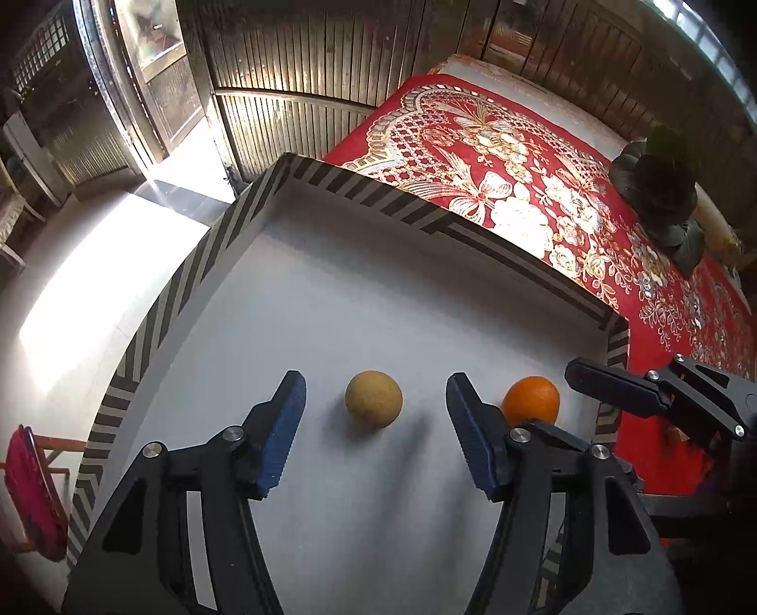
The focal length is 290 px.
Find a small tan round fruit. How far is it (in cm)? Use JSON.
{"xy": [374, 400], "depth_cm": 11.2}
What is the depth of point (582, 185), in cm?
21.5
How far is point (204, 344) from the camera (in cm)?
13.3
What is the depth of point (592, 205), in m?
0.205
